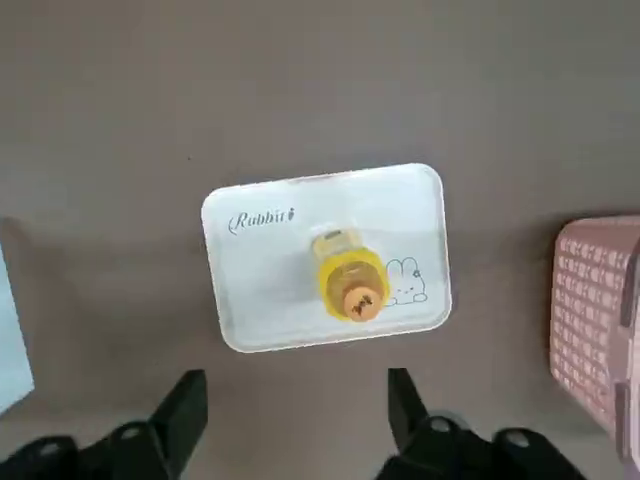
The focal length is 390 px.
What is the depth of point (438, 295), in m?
0.52
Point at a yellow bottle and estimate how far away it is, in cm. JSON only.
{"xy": [352, 274], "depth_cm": 31.5}
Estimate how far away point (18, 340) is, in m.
0.51
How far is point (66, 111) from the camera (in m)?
0.47
